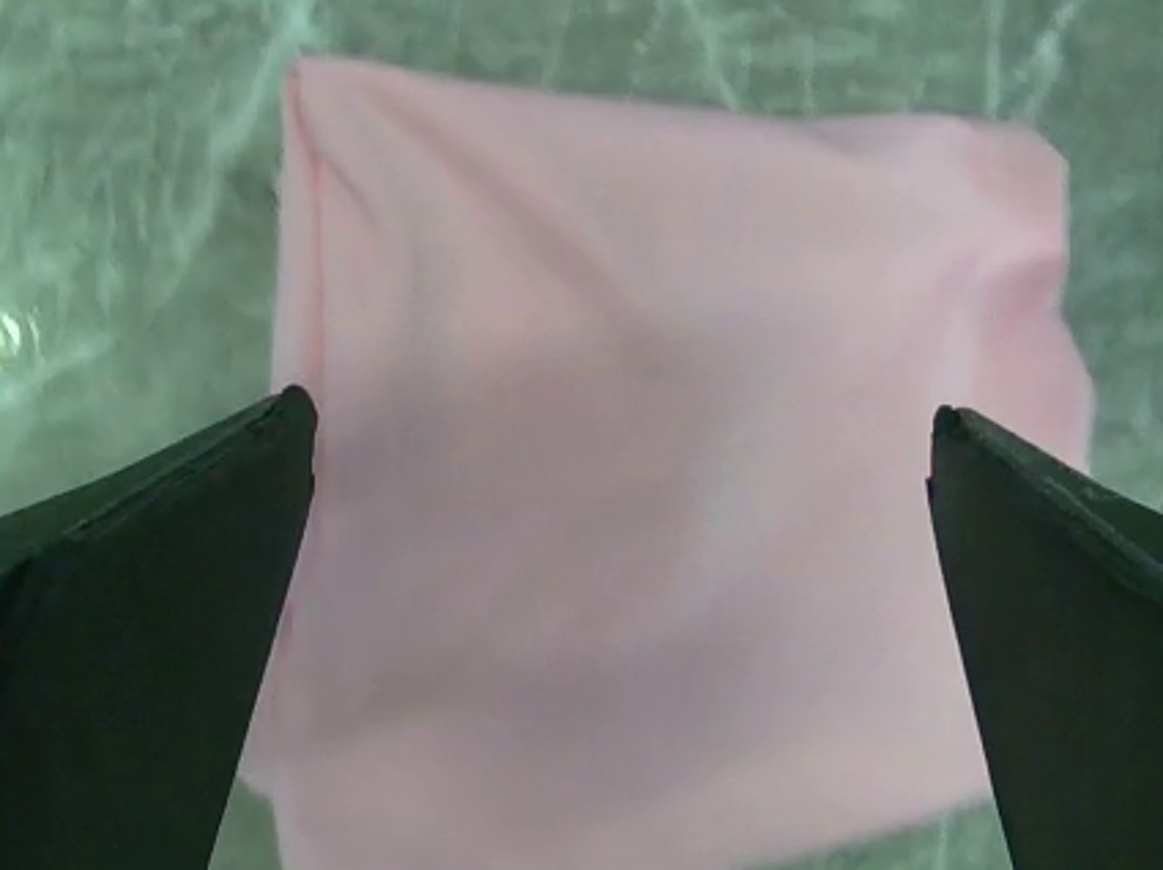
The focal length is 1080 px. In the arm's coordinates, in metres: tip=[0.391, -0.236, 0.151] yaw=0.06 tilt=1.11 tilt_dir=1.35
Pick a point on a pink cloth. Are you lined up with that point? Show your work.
Pink cloth: at (619, 647)
Spot straight below the gripper: (398, 438)
Error right in the image ≈ 0.059 m
Error up in the image ≈ -0.051 m
Image right, in the arm's axes = (cos(yaw), sin(yaw)) = (cos(0.06), sin(0.06)) = (0.998, 0.060)
Image up, in the arm's axes = (-sin(yaw), cos(yaw)) = (-0.060, 0.998)
Move = error right · image right + error up · image up = 0.059 · (0.998, 0.060) + (-0.051) · (-0.060, 0.998) = (0.062, -0.047) m
Target = tip + move = (0.391, -0.236) + (0.062, -0.047) = (0.453, -0.283) m
Length of the move = √(0.062² + (-0.047)²) = 0.078 m
Lined up (within 0.02 m)? 0.078 ≥ 0.02, so no
